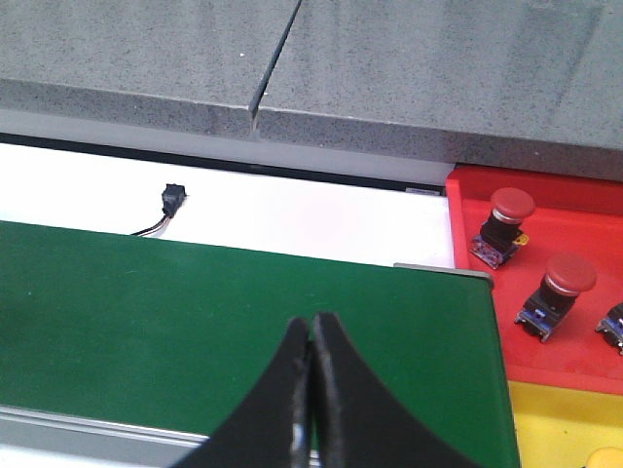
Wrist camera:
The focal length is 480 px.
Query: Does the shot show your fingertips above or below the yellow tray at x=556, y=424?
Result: above
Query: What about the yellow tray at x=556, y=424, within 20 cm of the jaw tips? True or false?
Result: false
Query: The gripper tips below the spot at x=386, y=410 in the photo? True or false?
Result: false
